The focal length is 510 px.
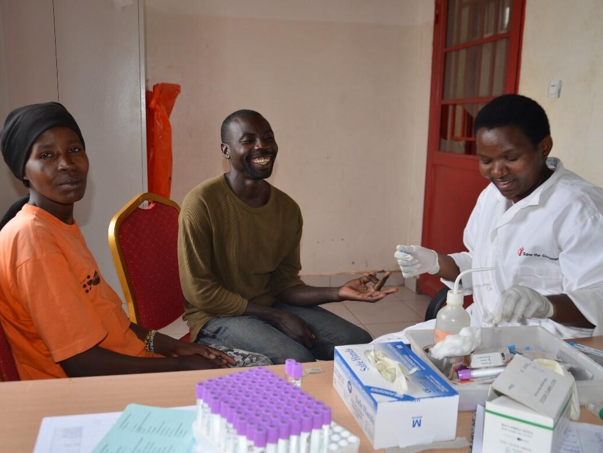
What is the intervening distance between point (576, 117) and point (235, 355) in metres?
2.12

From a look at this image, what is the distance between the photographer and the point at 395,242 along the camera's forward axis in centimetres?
433

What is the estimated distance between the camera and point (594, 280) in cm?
147

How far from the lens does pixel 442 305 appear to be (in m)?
1.86

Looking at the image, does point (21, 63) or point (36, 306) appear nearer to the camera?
point (36, 306)

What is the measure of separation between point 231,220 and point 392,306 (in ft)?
7.62

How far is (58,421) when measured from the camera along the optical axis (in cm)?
95

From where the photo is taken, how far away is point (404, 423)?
91cm

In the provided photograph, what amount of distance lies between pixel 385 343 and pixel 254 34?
10.2 ft

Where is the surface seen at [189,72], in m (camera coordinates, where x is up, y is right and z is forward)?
(1.11, -0.80, 3.63)

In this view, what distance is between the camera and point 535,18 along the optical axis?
286 centimetres

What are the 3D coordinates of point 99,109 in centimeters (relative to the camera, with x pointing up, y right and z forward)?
(73, -126, 314)

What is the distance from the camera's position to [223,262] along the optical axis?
188 centimetres

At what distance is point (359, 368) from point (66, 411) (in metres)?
0.59

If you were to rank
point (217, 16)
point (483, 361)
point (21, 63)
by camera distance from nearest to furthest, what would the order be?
point (483, 361) < point (21, 63) < point (217, 16)

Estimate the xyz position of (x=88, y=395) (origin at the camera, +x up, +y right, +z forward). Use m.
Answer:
(-0.35, -0.44, 1.05)

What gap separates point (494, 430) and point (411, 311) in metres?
3.01

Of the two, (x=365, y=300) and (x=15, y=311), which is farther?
(x=365, y=300)

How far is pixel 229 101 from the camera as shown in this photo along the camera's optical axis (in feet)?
12.3

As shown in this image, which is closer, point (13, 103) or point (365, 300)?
point (365, 300)

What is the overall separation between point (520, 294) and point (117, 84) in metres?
2.70

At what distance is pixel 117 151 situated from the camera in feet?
10.5

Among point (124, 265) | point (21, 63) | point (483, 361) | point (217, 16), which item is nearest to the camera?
point (483, 361)
